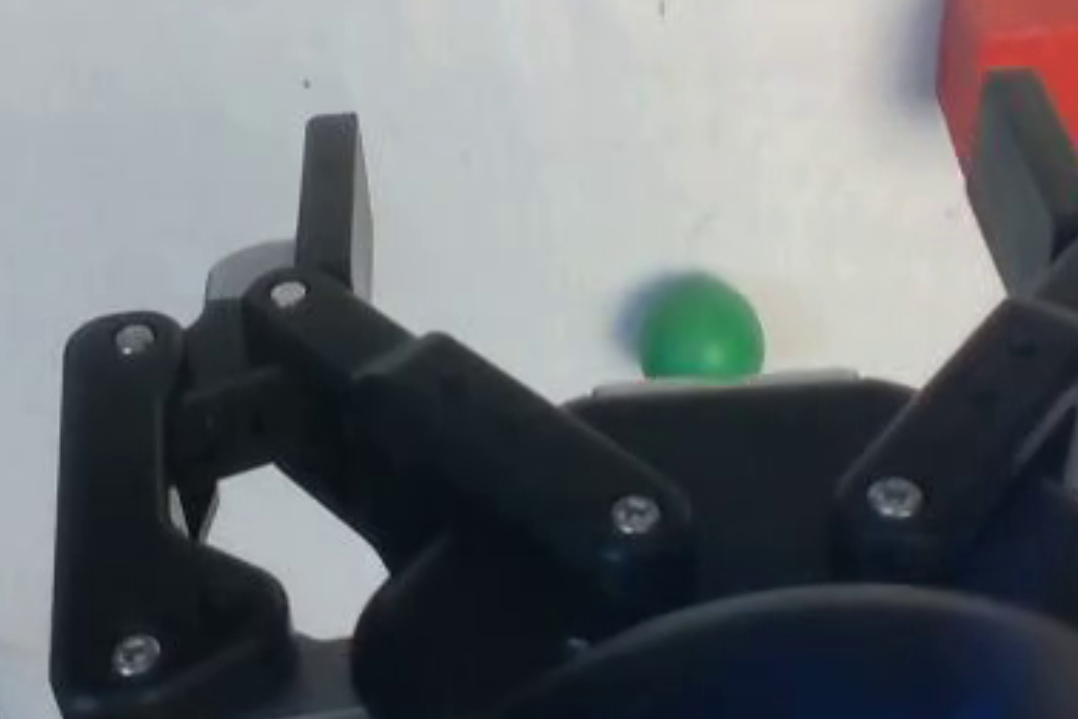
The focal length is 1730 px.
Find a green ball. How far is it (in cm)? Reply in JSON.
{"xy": [700, 329], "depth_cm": 56.7}
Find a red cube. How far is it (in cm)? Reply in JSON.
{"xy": [1048, 32], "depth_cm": 47.1}
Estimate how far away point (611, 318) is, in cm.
60.5
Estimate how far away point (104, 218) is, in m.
0.58
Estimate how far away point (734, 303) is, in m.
0.57
